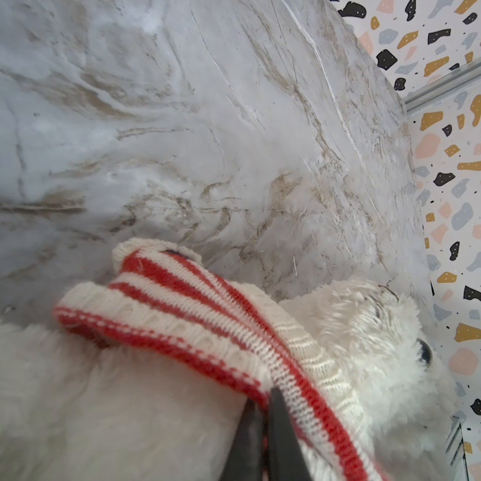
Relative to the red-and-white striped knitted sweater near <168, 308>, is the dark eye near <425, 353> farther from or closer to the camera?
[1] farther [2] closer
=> 1
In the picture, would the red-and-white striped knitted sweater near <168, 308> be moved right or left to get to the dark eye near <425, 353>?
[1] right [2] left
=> 1
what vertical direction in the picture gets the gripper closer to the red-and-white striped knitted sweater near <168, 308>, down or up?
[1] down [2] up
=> 2
